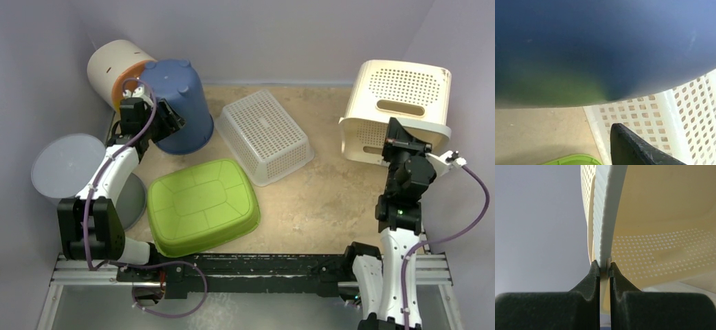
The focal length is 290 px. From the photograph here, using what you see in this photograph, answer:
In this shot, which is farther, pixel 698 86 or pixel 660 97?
pixel 698 86

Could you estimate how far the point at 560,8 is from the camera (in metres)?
0.067

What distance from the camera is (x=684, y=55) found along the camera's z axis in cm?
8.3

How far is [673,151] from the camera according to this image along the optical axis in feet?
1.123

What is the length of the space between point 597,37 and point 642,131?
0.294 meters

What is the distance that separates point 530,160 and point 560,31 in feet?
0.923

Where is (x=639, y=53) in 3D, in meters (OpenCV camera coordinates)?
(0.009, -0.008, 0.080)

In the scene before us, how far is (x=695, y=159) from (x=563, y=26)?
32.4 centimetres

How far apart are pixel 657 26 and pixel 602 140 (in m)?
0.331

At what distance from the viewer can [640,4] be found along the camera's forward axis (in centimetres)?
7.0

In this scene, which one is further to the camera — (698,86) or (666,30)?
(698,86)

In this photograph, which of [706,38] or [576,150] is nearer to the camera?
[706,38]

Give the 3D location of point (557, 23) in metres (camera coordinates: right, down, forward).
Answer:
(-0.012, -0.014, 0.070)

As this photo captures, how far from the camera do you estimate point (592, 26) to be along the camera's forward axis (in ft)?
0.234

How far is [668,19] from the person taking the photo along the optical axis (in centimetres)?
7.5

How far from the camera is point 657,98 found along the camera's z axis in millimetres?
329

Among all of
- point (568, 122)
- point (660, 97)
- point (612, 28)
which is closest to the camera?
point (612, 28)

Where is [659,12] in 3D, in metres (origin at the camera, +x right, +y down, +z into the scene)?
(0.013, -0.017, 0.073)

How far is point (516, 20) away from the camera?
0.225 ft

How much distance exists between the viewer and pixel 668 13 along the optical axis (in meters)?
0.074

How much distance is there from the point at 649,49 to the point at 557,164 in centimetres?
28.0

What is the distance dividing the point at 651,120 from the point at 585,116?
8.4 centimetres

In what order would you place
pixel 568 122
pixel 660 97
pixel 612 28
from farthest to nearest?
pixel 568 122 → pixel 660 97 → pixel 612 28
